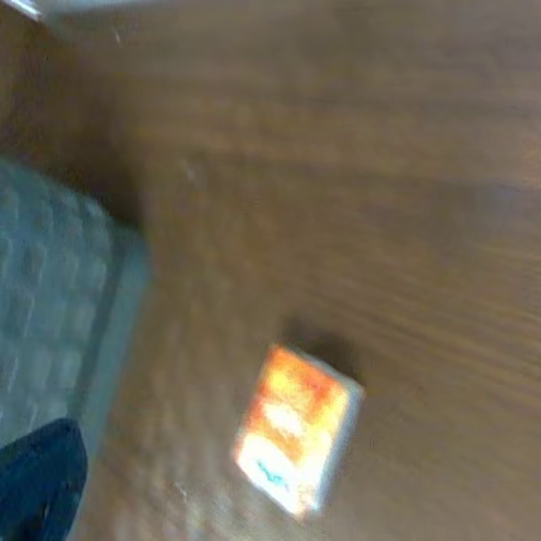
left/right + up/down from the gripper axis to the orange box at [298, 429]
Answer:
1.6 cm left and 11.6 cm down.
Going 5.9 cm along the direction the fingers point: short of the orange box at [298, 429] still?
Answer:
Yes.
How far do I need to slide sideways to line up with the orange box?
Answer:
1.6 cm left.
